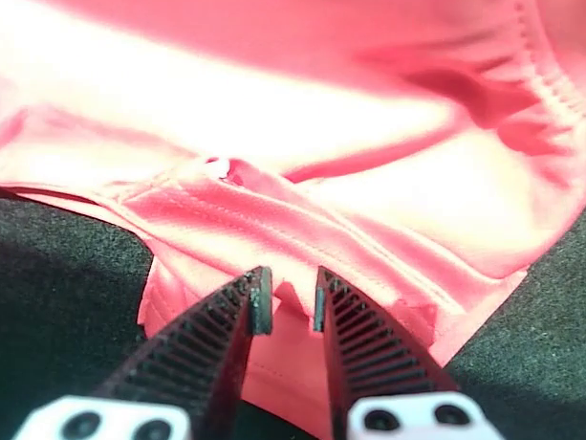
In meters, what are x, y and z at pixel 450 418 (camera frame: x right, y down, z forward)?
(0.027, 0.034, 0.076)

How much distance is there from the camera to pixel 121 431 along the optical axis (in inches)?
2.77

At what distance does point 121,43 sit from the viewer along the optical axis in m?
0.161

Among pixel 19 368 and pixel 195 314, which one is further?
pixel 19 368

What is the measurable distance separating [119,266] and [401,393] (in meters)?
0.128

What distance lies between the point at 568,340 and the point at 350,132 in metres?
0.127

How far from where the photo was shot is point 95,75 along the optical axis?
16.0 centimetres

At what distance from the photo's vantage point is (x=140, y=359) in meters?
0.091

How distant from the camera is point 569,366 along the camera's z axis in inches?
7.33

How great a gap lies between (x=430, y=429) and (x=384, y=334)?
0.029 meters

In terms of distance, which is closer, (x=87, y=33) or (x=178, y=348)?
(x=178, y=348)

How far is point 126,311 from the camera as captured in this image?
178mm

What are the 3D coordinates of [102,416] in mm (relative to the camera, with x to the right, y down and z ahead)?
(-32, 33, 73)

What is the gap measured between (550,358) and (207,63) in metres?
0.183

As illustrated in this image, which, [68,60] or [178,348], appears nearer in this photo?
[178,348]

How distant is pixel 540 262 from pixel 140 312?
162mm

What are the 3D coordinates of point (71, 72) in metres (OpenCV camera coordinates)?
(-0.083, -0.055, 0.160)

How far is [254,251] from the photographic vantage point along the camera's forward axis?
0.155 meters

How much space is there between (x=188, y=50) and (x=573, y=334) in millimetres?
191

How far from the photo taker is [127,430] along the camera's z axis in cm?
7.1

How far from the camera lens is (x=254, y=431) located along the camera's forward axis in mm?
191
